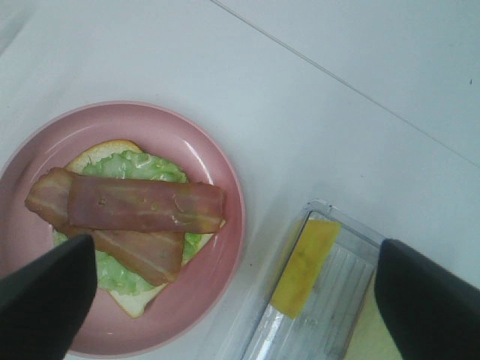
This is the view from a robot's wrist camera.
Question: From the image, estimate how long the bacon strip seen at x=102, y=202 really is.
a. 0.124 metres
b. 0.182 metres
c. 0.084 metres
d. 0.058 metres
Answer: a.

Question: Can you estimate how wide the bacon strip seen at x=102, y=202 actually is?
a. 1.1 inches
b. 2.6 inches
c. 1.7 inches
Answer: c.

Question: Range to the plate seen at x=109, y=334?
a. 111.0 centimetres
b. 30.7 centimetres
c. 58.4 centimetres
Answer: b.

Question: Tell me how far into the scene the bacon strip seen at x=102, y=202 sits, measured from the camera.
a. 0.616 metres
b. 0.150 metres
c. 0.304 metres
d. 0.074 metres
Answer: c.

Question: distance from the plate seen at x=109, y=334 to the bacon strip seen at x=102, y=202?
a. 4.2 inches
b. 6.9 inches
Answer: a.

